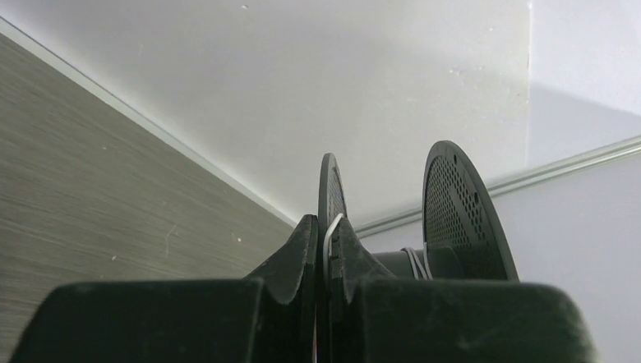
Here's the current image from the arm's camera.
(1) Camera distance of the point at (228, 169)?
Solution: ~712mm
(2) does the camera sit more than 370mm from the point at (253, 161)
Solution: yes
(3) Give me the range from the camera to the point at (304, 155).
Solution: ~718mm
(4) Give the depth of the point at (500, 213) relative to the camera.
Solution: ~894mm
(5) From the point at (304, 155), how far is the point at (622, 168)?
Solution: ~753mm
